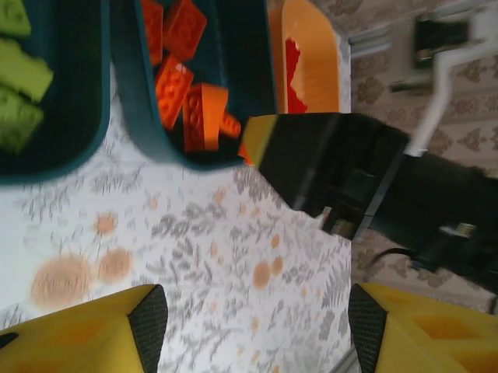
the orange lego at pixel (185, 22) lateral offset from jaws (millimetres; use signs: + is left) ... 67
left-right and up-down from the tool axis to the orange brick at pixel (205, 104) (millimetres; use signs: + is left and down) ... (49, -15)
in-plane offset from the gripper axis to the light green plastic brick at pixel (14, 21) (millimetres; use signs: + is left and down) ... (157, -83)
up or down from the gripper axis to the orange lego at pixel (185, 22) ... up
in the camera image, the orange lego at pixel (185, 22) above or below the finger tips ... above
